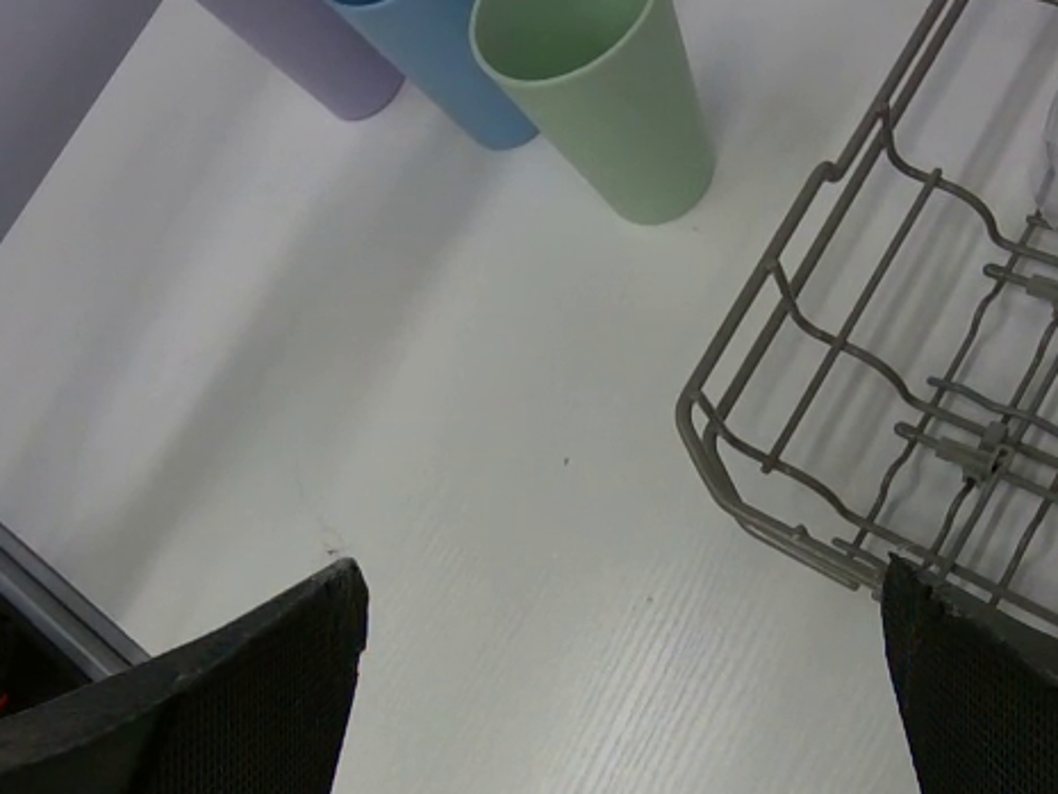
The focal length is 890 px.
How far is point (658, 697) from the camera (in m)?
0.390
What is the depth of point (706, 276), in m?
0.448
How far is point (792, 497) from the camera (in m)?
0.396
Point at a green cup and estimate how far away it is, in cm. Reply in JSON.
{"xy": [576, 30], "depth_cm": 41.9}
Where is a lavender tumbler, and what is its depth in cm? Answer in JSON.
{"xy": [274, 7], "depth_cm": 48.1}
